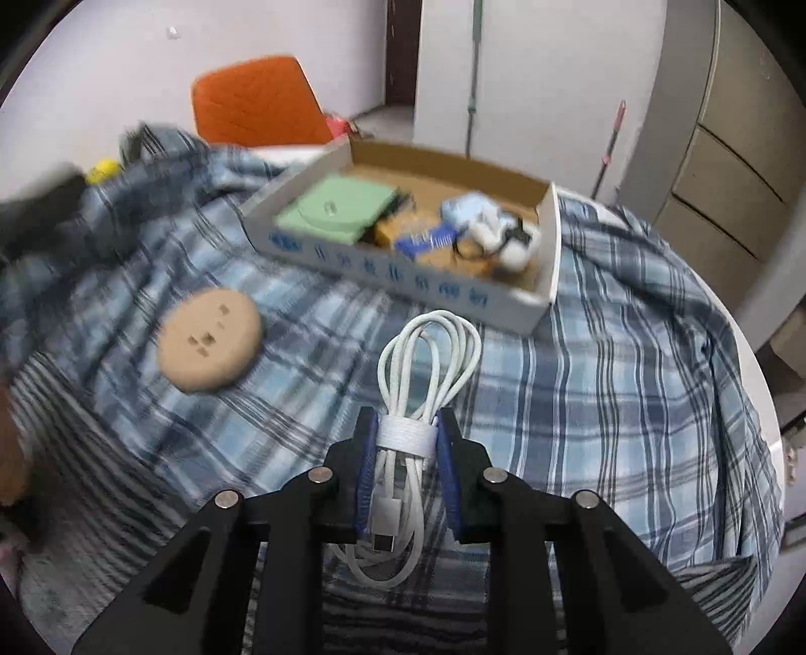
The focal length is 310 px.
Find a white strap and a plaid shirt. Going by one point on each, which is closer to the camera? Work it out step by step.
White strap: pixel (398, 433), depth ≈ 11.1 cm
Plaid shirt: pixel (622, 399), depth ≈ 17.3 cm
Depths: 11.1 < 17.3
Closer to the camera: white strap
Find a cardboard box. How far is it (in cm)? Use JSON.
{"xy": [513, 306], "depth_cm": 18.1}
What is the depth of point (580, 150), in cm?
96.0
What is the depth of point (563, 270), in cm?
25.0
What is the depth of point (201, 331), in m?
0.172
